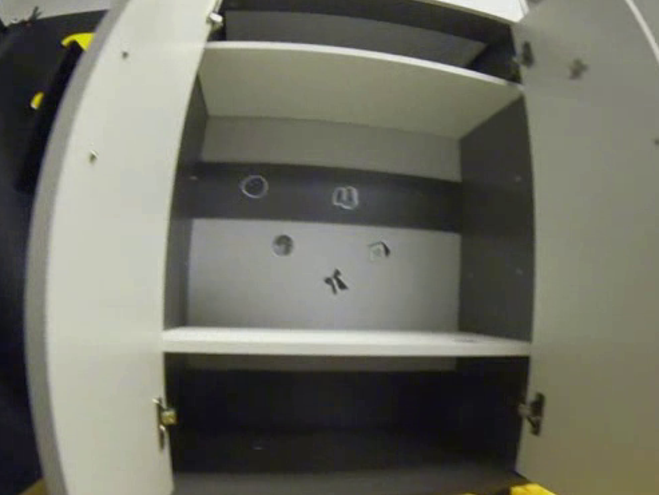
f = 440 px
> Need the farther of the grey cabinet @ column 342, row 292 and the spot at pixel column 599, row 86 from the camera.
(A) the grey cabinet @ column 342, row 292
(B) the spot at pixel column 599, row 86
A
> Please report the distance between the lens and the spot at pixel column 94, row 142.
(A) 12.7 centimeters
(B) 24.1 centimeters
B
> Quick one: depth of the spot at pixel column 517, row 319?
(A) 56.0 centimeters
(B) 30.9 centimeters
A
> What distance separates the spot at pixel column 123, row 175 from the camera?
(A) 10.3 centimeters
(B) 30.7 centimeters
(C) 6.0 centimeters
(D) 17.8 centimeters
B
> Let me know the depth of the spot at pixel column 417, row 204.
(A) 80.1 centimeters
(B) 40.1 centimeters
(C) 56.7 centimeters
A
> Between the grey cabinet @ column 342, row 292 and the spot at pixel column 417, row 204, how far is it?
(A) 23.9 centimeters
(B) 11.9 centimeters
A
